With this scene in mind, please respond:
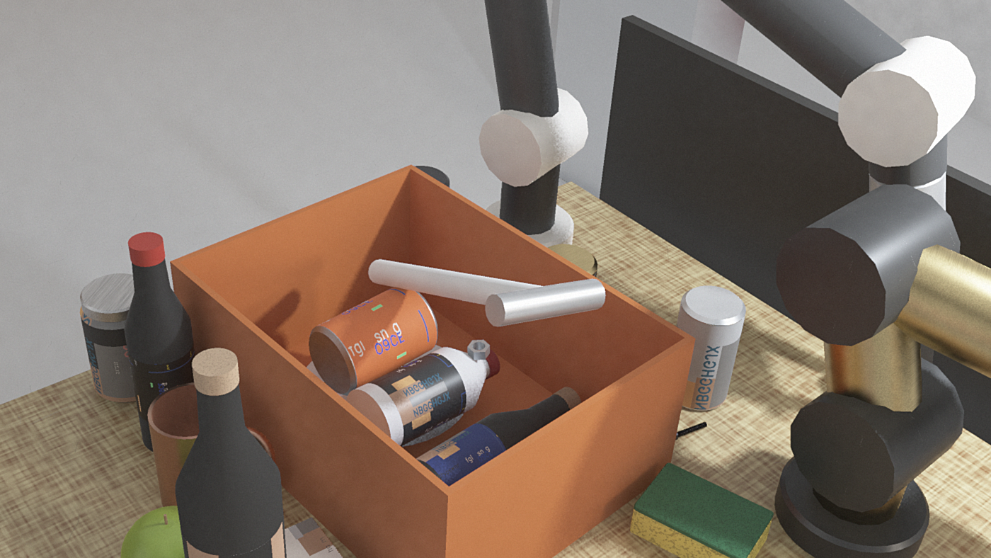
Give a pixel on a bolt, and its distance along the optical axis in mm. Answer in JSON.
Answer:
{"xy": [691, 429], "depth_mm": 1185}

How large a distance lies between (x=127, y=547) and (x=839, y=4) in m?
0.783

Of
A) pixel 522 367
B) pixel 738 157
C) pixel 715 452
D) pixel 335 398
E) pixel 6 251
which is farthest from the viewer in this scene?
pixel 6 251

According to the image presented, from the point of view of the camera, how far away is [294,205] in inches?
106.13

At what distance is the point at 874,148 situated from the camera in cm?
103.3

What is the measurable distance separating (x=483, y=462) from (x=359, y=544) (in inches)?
5.33

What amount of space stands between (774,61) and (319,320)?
257.7cm

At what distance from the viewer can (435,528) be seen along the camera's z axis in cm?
90.1

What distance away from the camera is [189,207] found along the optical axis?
2.666 m

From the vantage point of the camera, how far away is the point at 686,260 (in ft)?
4.761

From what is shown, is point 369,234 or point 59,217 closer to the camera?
point 369,234

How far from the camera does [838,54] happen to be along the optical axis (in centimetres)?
103.6

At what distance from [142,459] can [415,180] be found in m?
0.409

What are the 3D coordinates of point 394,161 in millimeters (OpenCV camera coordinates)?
(-254, -295, 2889)

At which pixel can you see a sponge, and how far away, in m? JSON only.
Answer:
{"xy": [699, 517], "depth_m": 1.044}

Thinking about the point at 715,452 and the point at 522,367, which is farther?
the point at 522,367

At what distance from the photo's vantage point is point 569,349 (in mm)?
1174

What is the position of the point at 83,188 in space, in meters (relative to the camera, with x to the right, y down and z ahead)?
(-0.972, -0.214, 2.708)

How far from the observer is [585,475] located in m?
1.014
